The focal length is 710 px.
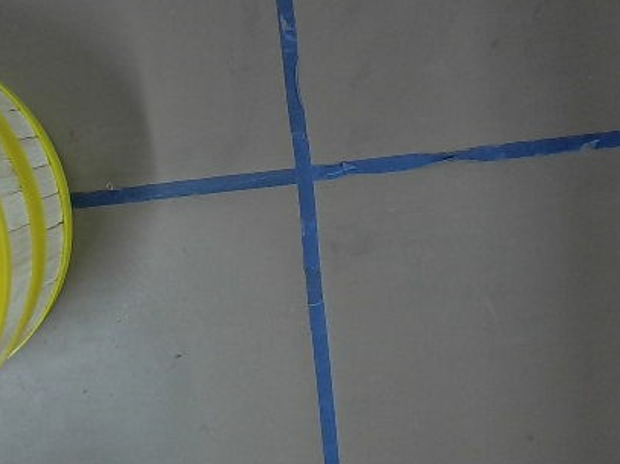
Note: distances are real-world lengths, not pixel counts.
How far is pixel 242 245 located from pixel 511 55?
19.9 centimetres

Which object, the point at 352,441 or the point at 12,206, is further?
the point at 352,441

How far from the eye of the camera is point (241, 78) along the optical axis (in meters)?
0.431

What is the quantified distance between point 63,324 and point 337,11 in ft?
0.857

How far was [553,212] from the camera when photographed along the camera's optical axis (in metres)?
0.454

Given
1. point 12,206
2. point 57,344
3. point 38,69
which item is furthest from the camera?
point 57,344

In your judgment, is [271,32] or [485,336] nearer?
[271,32]

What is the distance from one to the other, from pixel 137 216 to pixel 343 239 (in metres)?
0.130

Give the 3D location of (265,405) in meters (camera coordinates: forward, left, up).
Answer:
(0.464, 0.029, -0.114)

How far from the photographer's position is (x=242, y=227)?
1.460 feet

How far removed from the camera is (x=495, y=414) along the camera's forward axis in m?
0.474

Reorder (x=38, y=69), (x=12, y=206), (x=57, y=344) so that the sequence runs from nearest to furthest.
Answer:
(x=12, y=206), (x=38, y=69), (x=57, y=344)

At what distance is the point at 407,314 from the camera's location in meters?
0.460

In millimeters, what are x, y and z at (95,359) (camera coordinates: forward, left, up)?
(452, 140, -84)

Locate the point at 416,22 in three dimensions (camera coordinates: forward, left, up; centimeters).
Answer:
(43.1, -6.3, 12.6)

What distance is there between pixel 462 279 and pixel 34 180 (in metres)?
0.265

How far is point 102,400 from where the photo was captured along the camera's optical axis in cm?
45.7

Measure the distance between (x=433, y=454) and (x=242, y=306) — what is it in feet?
0.529

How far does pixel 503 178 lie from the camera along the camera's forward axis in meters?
0.449

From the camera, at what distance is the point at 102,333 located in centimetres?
45.0

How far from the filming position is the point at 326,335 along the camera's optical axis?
0.459m

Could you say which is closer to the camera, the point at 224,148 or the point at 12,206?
the point at 12,206

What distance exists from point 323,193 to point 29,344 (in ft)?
0.702
